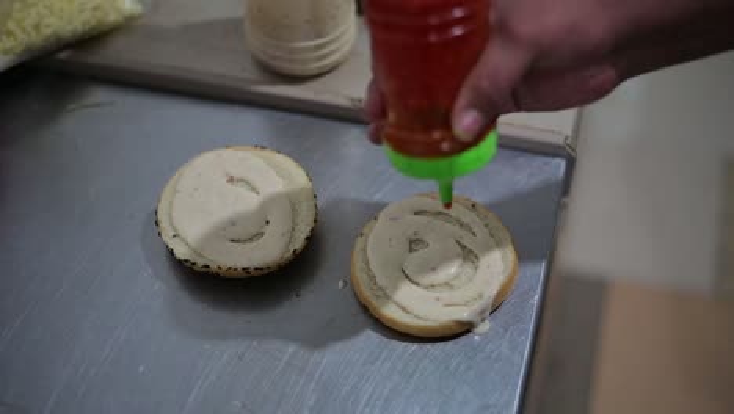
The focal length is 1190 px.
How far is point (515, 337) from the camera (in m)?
0.741
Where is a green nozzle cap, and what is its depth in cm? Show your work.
Location: (446, 165)
Edges: (397, 170), (496, 152)
Size in pixels = sqrt((496 - 397)^2 + (170 - 152)^2) = 101 px
Real size ≈ 5.2 cm
Distance = focal length * real size / size in pixels = 1190 * 5.2 / 101 = 61.3 cm
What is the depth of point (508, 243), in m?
0.769
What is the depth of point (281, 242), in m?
0.769
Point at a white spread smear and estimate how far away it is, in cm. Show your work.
Location: (436, 261)
Edges: (377, 223), (493, 298)
Size in pixels = sqrt((493 - 377)^2 + (298 - 223)^2) = 138 px
Real size ≈ 8.9 cm
Distance = focal length * real size / size in pixels = 1190 * 8.9 / 138 = 76.7 cm
